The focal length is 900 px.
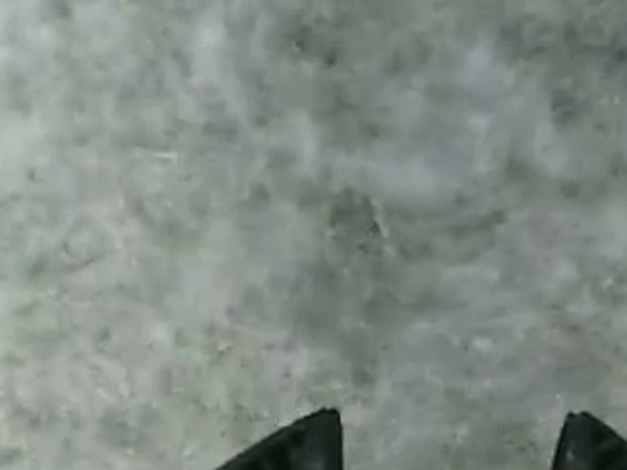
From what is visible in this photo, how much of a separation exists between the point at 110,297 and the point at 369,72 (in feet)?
0.159

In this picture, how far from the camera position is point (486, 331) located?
123mm

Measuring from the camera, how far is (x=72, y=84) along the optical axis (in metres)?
0.118

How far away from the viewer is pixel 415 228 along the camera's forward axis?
119mm

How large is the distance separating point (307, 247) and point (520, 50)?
0.038 metres

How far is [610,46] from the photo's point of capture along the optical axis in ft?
0.349

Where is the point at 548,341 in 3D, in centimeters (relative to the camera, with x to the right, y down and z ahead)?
(3.3, 1.5, 12.2)

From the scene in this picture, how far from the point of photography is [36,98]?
12.0 centimetres

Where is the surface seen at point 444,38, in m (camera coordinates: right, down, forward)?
(0.016, -0.024, 0.109)

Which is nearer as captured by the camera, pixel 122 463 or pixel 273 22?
pixel 273 22

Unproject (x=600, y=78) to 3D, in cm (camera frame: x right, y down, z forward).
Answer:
(3.5, -1.9, 10.8)

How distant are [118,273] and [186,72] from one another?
0.030 metres

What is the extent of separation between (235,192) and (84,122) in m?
0.021

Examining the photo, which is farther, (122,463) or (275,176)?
(122,463)

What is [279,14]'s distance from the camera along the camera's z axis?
11.1 cm

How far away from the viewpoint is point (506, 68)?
0.358 feet

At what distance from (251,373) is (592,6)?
6.8cm

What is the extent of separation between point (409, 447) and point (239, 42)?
0.205ft

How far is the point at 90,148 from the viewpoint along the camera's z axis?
0.121 m

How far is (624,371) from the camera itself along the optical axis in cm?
12.3

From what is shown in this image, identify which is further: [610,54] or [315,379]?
[315,379]
